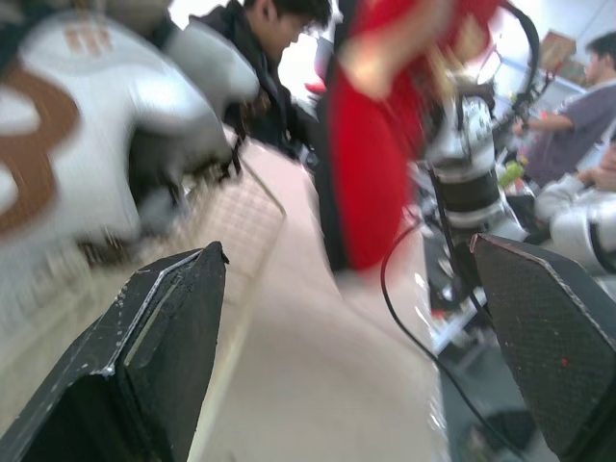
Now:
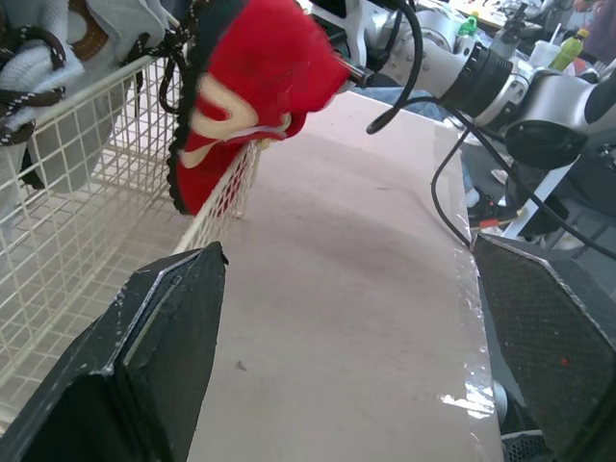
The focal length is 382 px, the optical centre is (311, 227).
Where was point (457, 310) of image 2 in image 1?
[425, 418]
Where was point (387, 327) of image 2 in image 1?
[365, 432]
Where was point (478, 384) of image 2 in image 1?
out of view
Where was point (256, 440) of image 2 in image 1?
out of view
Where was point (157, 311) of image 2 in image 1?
on the gripper
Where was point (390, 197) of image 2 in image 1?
[368, 298]
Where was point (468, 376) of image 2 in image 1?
out of view
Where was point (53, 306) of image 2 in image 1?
hidden
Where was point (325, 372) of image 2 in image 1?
out of view
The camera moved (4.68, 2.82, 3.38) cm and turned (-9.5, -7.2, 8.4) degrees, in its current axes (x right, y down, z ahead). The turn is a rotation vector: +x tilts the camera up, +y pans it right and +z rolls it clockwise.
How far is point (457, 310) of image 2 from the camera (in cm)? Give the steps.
In image 1: (425, 418)
Lens distortion: small
With the camera's turn undone = (425, 418) rotated by (9.5, 7.2, -8.4) degrees = (493, 330)
Disparity in x = 493 - 457 = 36 px
Pixels from centre = 493 - 311 = 182 px
Depth = (focal length * move right - pixels from centre * move ahead) / disparity = (382 * 4.68 - 182 * 3.38) / 36 = (1787.76 - 615.16) / 36 = 1172.6 / 36 = 32.6 cm
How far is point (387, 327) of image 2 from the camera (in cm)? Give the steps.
In image 1: (365, 432)
Lens distortion: small
With the camera's turn undone = (365, 432) rotated by (9.5, 7.2, -8.4) degrees = (434, 348)
Disparity in x = 434 - 387 = 47 px
Pixels from centre = 434 - 311 = 123 px
Depth = (focal length * move right - pixels from centre * move ahead) / disparity = (382 * 4.68 - 123 * 3.38) / 47 = (1787.76 - 415.74) / 47 = 1372.02 / 47 = 29.2 cm
